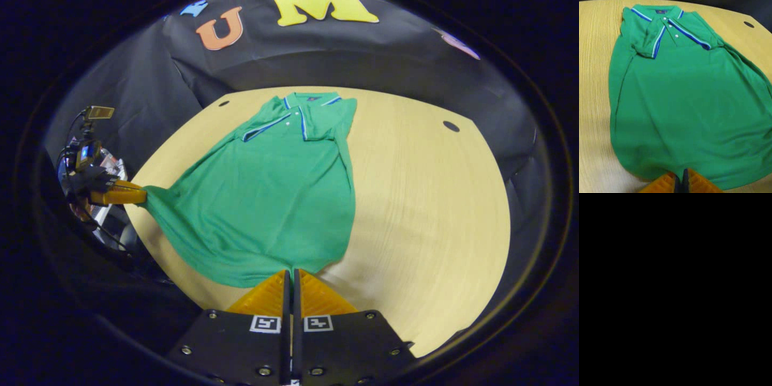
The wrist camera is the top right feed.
In this image, the depth of the spot at [737, 131] is roughly 242 millimetres.
The spot at [696, 12] appears at a camera distance of 504 millimetres.
The estimated depth of the spot at [653, 13] from the camera is 433 millimetres.
Measured from the camera, the spot at [728, 47] is 383 millimetres away.
